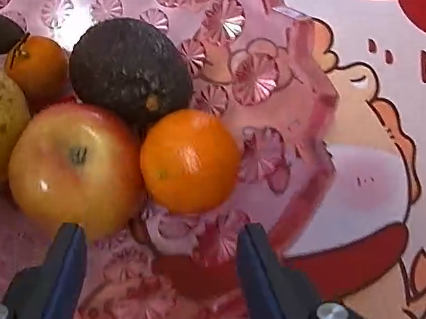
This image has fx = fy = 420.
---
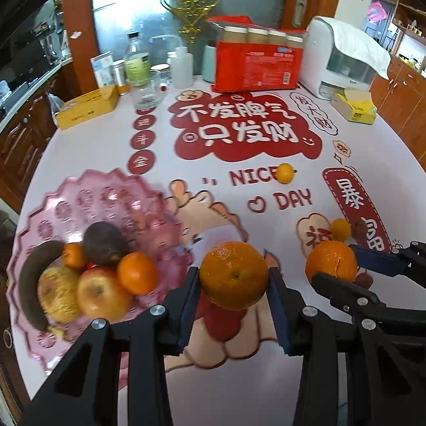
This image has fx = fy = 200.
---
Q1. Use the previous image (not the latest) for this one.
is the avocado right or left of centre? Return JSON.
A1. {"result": "left"}

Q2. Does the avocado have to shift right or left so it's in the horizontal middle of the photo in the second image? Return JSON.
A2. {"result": "right"}

